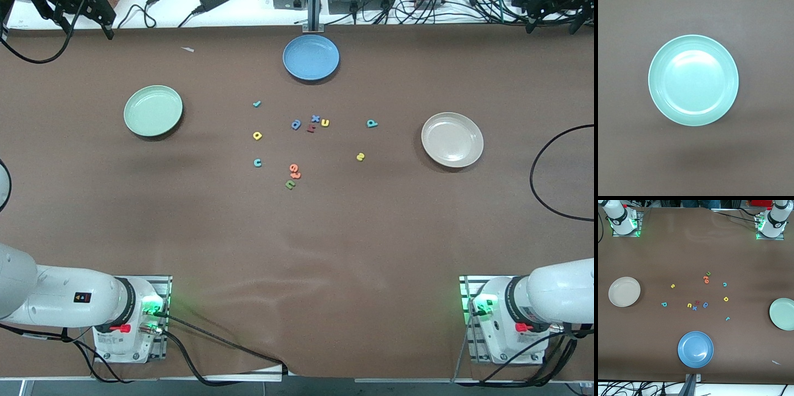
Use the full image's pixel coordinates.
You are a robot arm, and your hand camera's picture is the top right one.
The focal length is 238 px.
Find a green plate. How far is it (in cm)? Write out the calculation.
Pixel: (693, 80)
Edges: (647, 80), (739, 80)
Span in the image = 739 - 647 = 92 px
Physical span ≈ 20.0 cm
Depth = focal length · physical span / span in the image = 238 · 20.0 / 92 = 51.7 cm
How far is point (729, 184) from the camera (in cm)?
59.1
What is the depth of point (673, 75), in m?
0.534
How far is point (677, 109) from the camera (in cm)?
54.6
